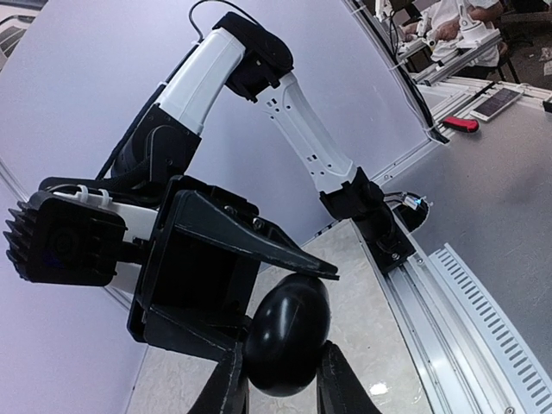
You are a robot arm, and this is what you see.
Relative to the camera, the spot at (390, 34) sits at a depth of 567 millimetres.
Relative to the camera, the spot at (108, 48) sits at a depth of 581 millimetres.
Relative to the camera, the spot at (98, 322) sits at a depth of 759 millimetres.
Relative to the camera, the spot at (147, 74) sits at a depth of 616 millimetres.
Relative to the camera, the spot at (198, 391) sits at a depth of 528 millimetres.
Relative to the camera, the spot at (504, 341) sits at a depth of 256 millimetres.
